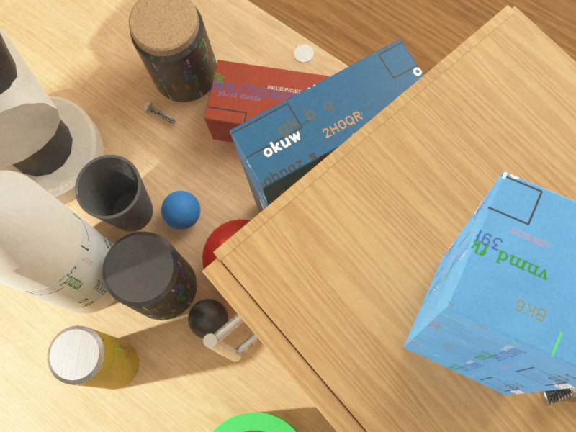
What depth would a depth sensor at the camera report for the can near <149, 276>? Answer: 70.9cm.
Between the spot at pixel <319, 255> and the jar near <173, 47>, which is nearer the lens? Answer: The spot at pixel <319, 255>.
Give the depth of the ball near <207, 317> relative to the camera. Answer: 76.3cm.
What's the z-distance of the spot at pixel <172, 1> from the camera? Answer: 76.3cm.
Is the spot at pixel <456, 98> further back in the scene than the spot at pixel <554, 257>? (Y/N) Answer: Y.
